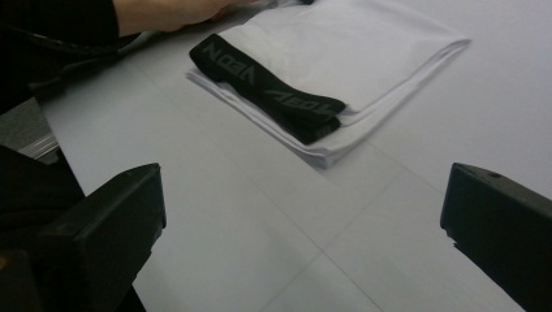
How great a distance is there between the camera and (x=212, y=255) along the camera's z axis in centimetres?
19.4

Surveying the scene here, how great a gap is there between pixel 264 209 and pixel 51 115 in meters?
0.251

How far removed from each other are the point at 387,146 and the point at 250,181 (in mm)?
114

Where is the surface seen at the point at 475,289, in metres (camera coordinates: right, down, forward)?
(0.120, 0.080, 0.168)

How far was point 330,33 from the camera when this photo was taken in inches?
12.70

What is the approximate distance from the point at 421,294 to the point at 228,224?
0.432 feet

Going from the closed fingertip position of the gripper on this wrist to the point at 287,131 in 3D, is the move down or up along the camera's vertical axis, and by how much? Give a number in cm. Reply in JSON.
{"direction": "up", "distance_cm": 2.7}

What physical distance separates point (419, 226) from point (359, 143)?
0.078 metres

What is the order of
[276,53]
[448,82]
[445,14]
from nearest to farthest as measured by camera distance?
[448,82]
[276,53]
[445,14]

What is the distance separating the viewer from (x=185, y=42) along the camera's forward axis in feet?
1.118

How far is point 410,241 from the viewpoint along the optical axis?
0.613 feet

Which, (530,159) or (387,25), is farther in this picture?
(387,25)

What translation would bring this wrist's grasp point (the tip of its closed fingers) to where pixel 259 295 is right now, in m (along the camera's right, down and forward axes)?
(-0.019, 0.082, 0.065)

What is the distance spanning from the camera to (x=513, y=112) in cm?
23.6

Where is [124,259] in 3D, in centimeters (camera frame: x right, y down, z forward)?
(-3.7, 2.5, 6.8)

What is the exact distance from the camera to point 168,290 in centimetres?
18.4

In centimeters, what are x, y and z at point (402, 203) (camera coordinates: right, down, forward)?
(9.1, 3.4, 20.2)

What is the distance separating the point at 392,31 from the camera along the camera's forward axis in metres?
0.312

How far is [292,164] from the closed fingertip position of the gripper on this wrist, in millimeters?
117

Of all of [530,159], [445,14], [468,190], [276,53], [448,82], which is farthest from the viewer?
[445,14]

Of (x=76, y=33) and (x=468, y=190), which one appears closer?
(x=468, y=190)

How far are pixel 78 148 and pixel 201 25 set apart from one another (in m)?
0.206

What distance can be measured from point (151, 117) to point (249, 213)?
14.4cm

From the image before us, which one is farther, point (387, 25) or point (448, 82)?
point (387, 25)

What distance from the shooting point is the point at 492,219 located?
75 millimetres

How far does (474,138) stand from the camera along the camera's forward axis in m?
0.226

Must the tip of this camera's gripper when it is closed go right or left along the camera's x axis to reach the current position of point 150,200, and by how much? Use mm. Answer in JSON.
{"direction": "left", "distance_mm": 45}
